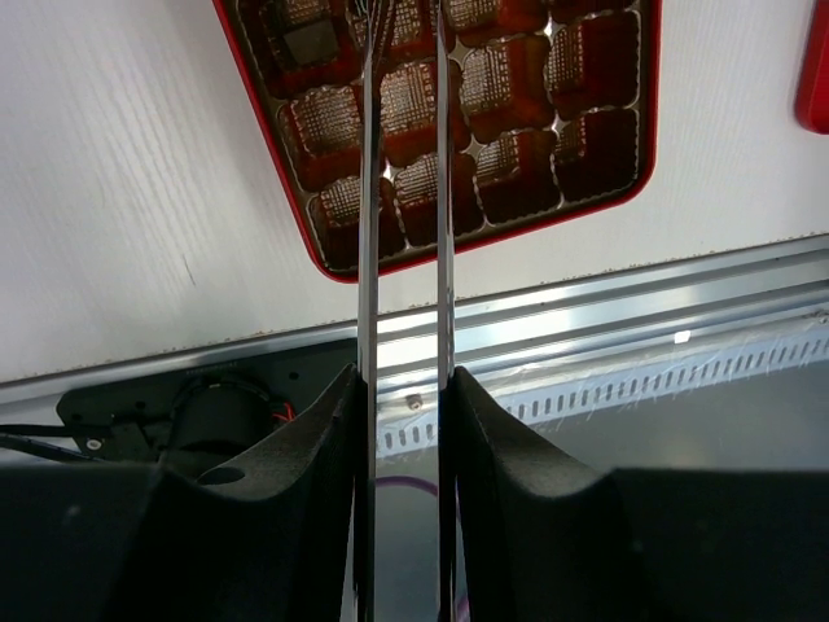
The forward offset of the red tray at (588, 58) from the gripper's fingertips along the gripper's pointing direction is 19.2 centimetres.
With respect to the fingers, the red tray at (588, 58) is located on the right.
